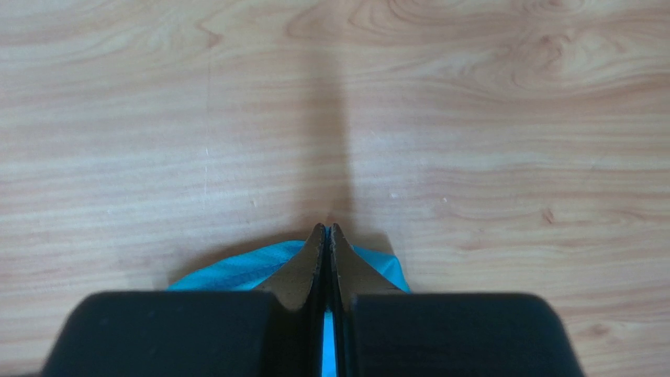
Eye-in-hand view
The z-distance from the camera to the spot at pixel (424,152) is 15 centimetres.
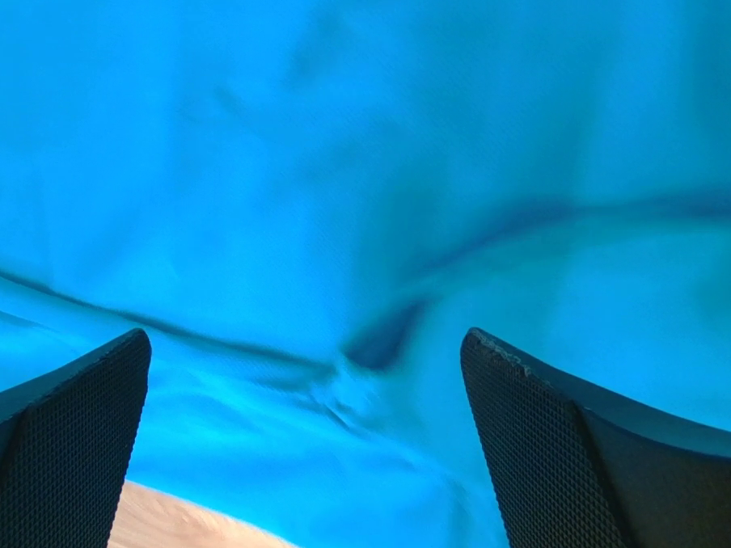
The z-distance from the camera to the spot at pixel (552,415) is 10 centimetres.
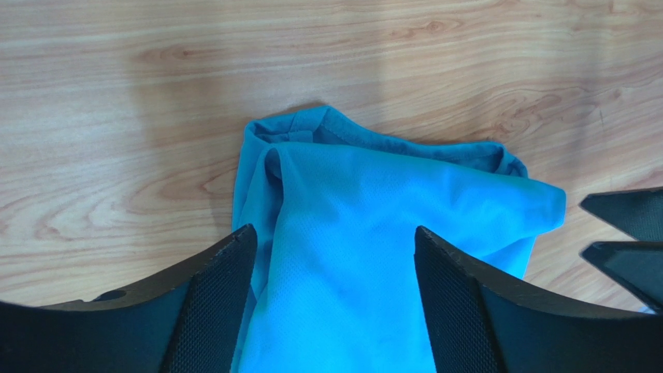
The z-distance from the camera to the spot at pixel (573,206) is 35 centimetres.
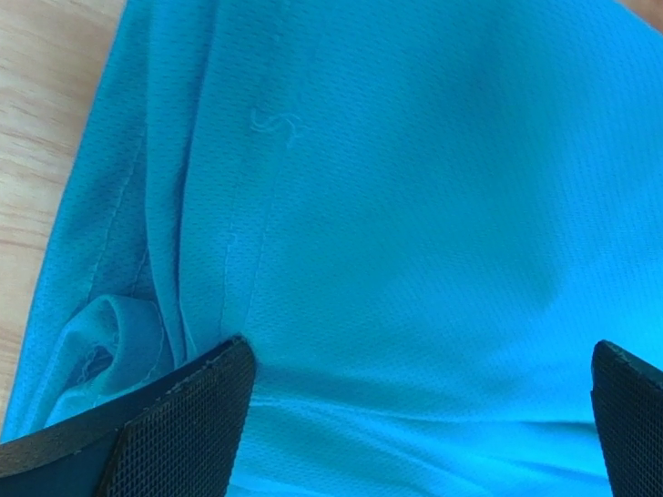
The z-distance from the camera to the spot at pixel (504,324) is 16 centimetres.
